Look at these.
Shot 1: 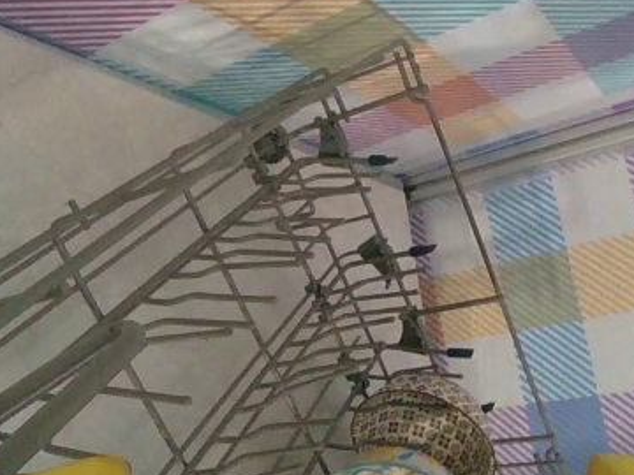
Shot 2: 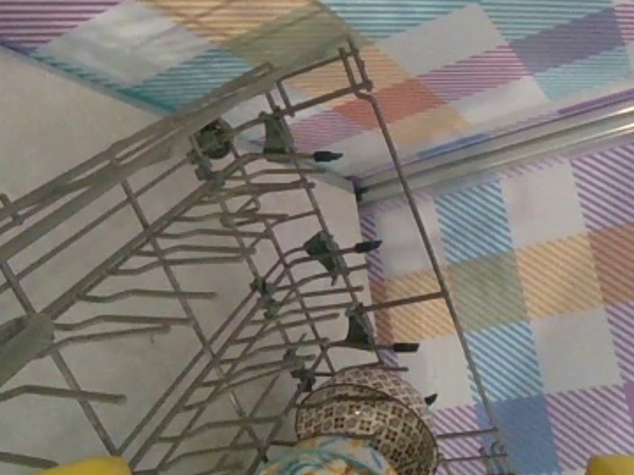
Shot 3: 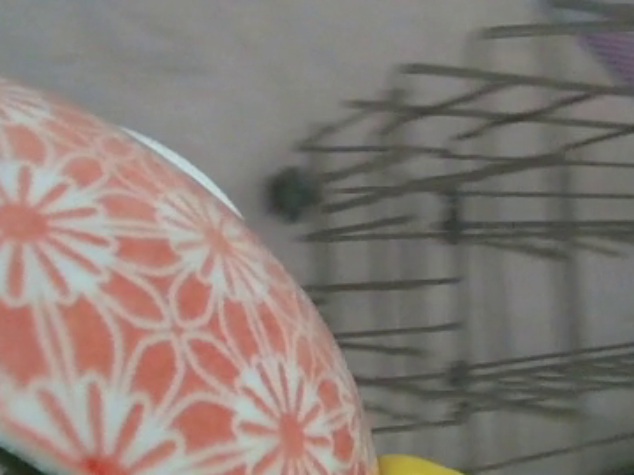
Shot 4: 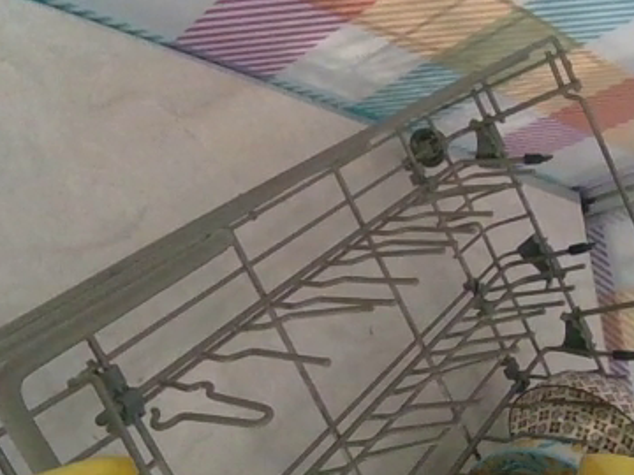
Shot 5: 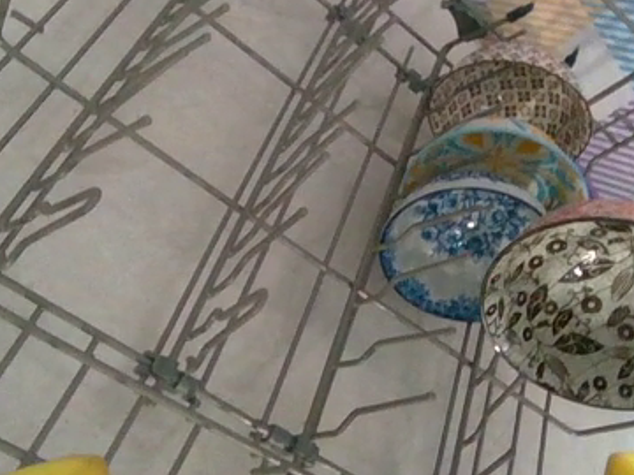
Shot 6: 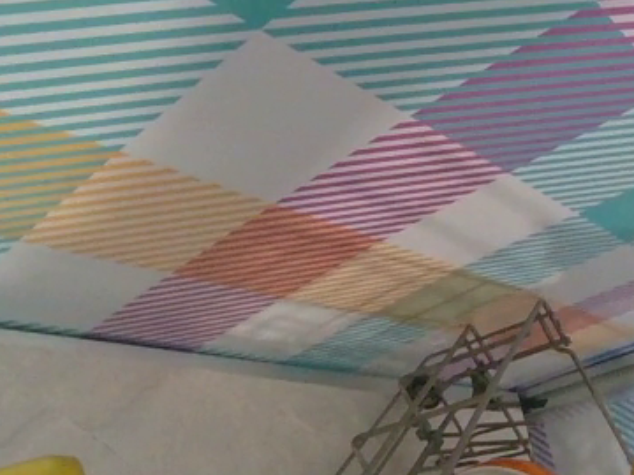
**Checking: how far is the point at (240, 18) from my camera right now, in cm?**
23.3 centimetres

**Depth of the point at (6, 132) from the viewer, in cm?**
26.7 centimetres

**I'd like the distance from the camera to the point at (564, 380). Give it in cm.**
82.5 centimetres

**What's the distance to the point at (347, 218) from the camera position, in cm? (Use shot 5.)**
49.5 centimetres

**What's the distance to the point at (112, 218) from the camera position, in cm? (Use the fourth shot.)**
41.8 centimetres

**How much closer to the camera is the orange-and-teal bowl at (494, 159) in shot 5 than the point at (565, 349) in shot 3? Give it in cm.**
11.7 centimetres

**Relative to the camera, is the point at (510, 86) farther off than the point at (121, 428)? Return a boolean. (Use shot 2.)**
true

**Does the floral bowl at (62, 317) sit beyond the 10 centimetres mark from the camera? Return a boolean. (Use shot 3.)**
false

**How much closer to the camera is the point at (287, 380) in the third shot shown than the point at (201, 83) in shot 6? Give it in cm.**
19.2 centimetres

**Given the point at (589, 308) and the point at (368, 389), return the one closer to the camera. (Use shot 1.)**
the point at (368, 389)

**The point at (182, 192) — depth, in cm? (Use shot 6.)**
32.7 centimetres

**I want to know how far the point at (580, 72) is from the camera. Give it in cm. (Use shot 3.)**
58.1 centimetres

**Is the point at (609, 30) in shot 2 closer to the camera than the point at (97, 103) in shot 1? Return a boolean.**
false

